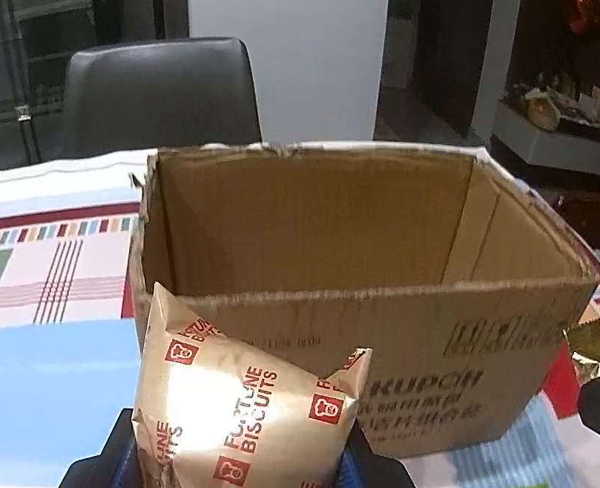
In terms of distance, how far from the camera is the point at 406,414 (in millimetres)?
232

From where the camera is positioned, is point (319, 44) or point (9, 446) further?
point (319, 44)

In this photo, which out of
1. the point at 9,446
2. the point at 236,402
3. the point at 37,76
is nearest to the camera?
the point at 236,402

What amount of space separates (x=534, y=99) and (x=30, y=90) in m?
2.245

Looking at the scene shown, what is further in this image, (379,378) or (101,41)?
(101,41)

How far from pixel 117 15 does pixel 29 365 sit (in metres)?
1.241

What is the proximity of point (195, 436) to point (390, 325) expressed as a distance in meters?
0.116

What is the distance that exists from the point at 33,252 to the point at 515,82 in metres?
2.579

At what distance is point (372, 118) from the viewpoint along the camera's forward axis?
1.484 meters

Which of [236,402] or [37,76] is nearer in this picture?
[236,402]

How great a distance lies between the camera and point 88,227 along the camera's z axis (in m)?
0.464

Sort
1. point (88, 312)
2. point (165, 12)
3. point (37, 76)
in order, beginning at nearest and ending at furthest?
1. point (88, 312)
2. point (165, 12)
3. point (37, 76)

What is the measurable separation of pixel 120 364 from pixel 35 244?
0.694 ft

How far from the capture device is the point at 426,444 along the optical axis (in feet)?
0.860

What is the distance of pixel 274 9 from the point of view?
1209 mm

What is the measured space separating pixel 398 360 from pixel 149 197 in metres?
0.151

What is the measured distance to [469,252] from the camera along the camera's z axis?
33.7 centimetres

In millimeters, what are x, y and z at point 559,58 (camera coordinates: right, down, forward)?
(1537, -1113, 2201)

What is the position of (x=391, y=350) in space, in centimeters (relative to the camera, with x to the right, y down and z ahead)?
(4.1, 4.6, 19.6)

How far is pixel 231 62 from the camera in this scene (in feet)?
2.767

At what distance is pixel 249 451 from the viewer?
0.088 meters

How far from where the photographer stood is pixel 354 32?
1.298 meters

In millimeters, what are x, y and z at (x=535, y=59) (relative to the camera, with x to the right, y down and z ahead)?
(1360, -1076, 2209)
